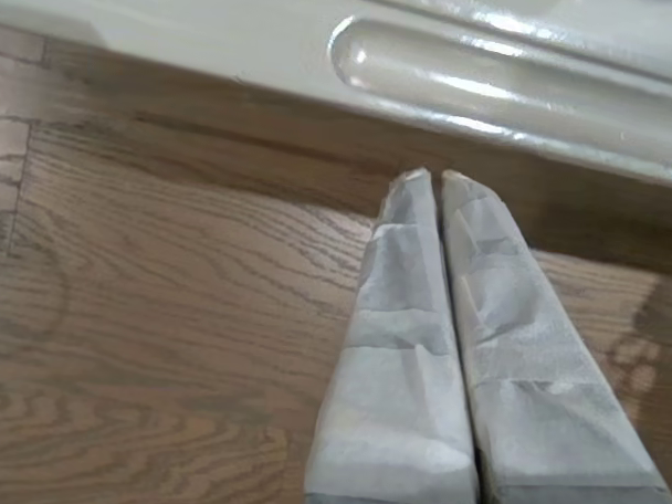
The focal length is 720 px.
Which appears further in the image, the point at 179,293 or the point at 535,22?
the point at 179,293

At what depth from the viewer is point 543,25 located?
0.129 metres

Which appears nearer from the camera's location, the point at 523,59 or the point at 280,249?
the point at 523,59

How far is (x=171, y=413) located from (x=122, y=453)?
0.062 m

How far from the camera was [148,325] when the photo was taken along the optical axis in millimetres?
719

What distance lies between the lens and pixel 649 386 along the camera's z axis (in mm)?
813

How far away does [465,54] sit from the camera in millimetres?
133

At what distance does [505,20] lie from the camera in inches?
5.08

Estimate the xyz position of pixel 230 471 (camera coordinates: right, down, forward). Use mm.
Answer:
(-108, 225, 750)

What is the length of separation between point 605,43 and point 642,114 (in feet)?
0.053

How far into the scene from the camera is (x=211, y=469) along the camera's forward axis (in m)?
0.746

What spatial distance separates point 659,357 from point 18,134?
717 millimetres

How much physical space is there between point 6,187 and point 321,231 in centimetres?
30.0

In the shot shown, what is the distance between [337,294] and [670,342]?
0.395 meters

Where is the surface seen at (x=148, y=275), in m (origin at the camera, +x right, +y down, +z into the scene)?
(-0.182, 0.023, 0.713)

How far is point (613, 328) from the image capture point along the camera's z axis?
798mm

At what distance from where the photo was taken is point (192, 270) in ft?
2.360

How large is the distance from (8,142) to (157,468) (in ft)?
1.141

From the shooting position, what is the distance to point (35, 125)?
682 mm

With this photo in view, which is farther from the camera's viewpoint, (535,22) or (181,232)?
(181,232)

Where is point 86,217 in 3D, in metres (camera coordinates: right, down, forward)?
(-0.237, -0.034, 0.698)
